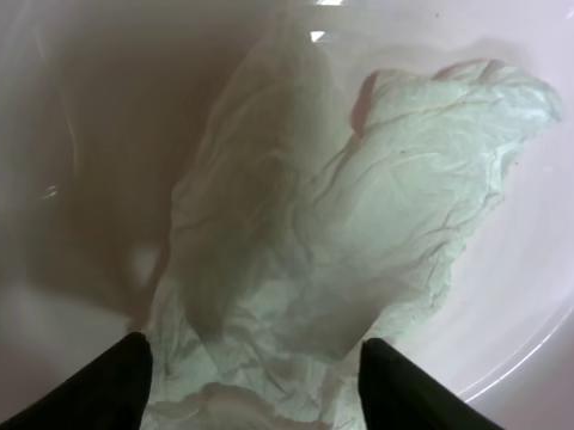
1. Tell me which of pixel <520, 350> and pixel <18, 397> is more distant from the lens. Answer in JSON.
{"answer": "pixel <520, 350>"}
2. Compute the depth of pixel <500, 238> in camera coordinates. Give it in cm. Answer in JSON.
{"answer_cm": 11}
3. Please report the distance between the lens and pixel <215, 278>. Give it in cm. Answer in JSON.
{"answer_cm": 9}
4. Compute the depth of pixel <291, 345> in camera coordinates. Give it in cm. Answer in JSON.
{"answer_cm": 10}
5. Can you measure pixel <215, 278> to pixel <500, 238> in cm? Answer in JSON.
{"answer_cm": 7}
6. What's the z-distance of pixel <475, 234> from the camera in cm? Answer in JSON.
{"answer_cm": 10}
